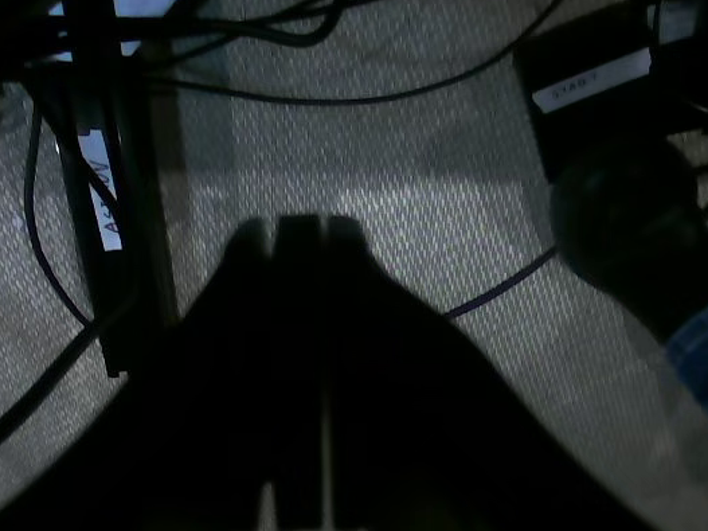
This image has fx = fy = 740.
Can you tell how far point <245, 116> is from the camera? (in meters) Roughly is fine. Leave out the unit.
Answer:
0.65
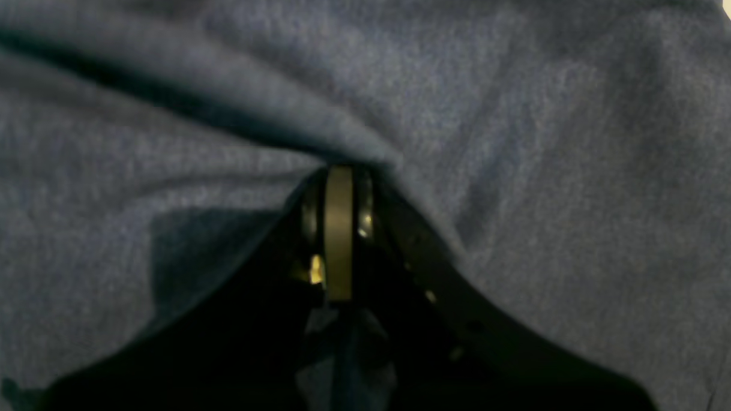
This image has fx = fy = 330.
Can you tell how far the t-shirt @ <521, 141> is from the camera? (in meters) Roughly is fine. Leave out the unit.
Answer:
0.14
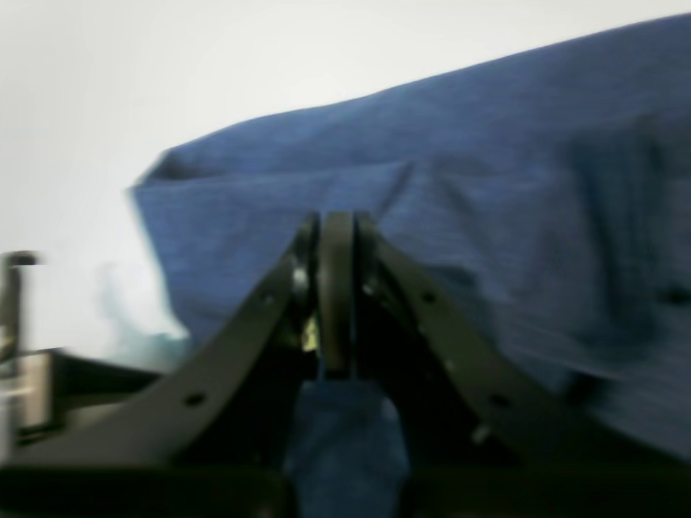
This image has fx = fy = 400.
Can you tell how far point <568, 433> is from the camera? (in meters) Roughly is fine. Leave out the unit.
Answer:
0.05
